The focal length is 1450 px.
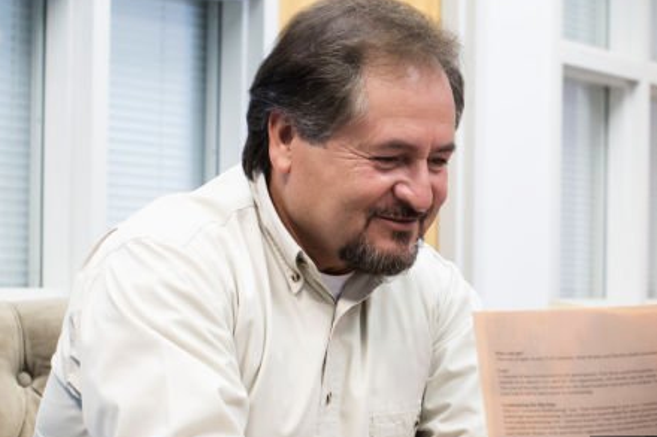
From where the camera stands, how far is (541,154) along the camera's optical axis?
4.55 metres

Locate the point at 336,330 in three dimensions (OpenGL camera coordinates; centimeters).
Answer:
(1, -14, -178)

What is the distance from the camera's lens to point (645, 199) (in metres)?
5.44

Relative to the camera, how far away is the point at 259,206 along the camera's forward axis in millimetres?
1785

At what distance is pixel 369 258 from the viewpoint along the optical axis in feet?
5.65

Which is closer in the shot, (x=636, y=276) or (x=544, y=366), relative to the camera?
(x=544, y=366)

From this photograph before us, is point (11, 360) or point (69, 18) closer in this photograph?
point (11, 360)

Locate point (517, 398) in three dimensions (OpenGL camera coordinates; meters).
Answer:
(0.16, -0.16, -1.23)

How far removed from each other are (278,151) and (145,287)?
27 cm

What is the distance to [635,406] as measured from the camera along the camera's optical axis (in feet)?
4.04

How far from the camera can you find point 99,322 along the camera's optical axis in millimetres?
1609

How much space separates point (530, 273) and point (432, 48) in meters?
2.83

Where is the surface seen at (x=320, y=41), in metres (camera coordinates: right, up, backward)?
(-0.01, 0.21, -1.72)

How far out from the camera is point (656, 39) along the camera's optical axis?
19.0 ft

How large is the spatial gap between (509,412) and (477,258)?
9.95ft

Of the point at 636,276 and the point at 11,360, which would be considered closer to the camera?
the point at 11,360

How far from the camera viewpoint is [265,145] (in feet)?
5.94

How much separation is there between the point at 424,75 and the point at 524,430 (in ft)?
1.97

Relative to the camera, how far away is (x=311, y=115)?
5.64 feet

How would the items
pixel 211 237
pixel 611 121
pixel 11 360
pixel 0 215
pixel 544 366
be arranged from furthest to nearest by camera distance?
1. pixel 611 121
2. pixel 0 215
3. pixel 11 360
4. pixel 211 237
5. pixel 544 366

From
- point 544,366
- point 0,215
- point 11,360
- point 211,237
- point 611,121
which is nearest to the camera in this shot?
point 544,366

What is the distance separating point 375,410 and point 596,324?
0.60 m

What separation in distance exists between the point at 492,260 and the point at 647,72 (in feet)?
4.71
